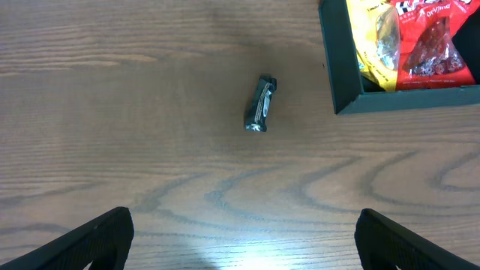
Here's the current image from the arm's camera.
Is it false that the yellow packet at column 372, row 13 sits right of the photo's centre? no
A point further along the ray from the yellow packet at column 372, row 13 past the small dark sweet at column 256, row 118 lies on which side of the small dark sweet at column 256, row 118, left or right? left
